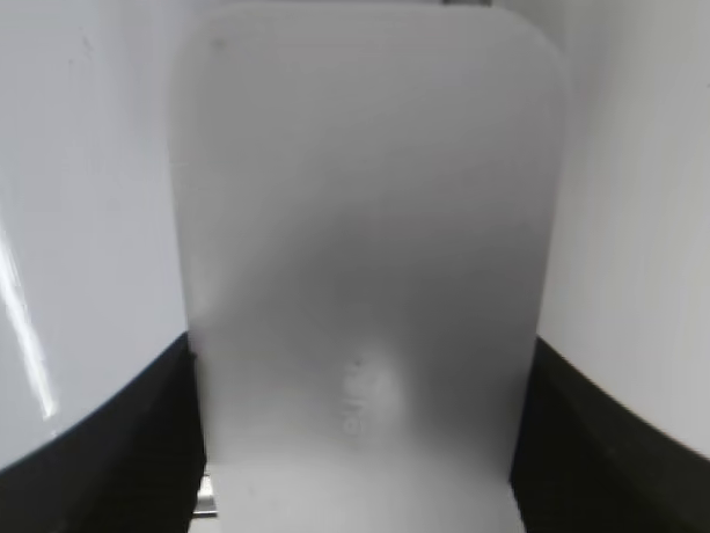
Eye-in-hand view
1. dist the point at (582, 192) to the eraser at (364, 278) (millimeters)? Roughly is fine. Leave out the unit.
121
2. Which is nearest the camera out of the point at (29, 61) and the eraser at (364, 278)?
eraser at (364, 278)
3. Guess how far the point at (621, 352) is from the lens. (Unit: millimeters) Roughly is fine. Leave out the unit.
221
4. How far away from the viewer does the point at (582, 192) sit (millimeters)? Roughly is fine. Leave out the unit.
192
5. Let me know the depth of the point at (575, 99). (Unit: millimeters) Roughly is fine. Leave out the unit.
179
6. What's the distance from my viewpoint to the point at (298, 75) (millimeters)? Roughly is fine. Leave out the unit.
88
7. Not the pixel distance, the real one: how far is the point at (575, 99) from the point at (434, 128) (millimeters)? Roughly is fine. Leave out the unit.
110
